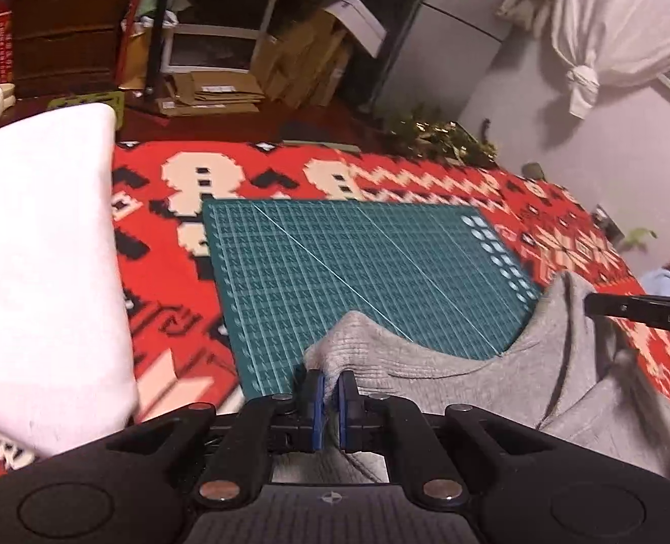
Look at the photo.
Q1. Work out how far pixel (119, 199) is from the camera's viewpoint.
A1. Pixel (119, 199) sits about 10 inches away.

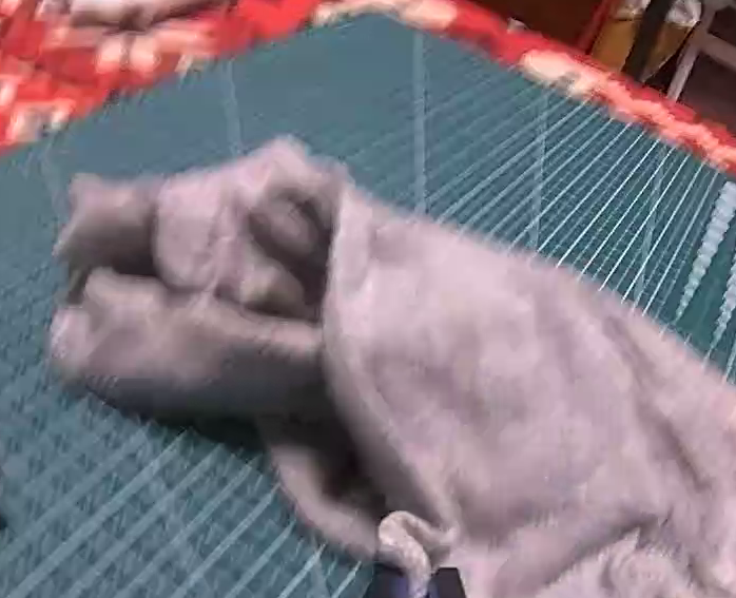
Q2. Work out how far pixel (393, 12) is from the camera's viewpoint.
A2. Pixel (393, 12) sits about 19 inches away.

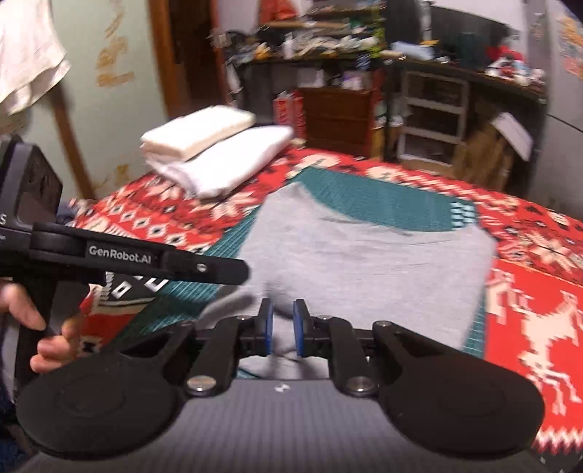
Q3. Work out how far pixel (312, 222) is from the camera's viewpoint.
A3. Pixel (312, 222) sits about 12 inches away.

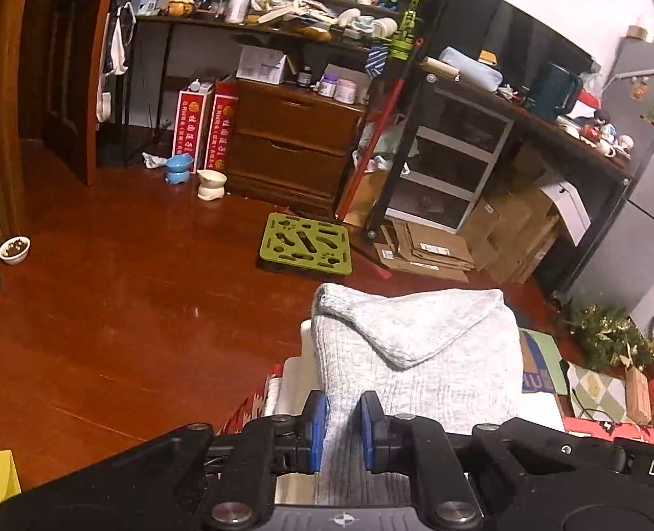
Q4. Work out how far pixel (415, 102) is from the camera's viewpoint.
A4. Pixel (415, 102) sits about 48 inches away.

